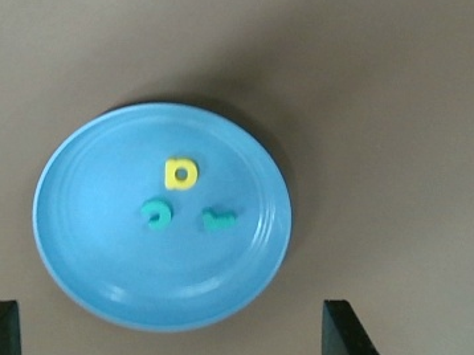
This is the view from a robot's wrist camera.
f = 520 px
Query: 50cm forward along the gripper axis — would that still leave it short of the blue plate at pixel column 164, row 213?
Result: nope
Query: Give the horizontal offset in the image from the fingertips to the blue plate. I need it in centimetres. Digits only. Positive means right.
Result: -2.2
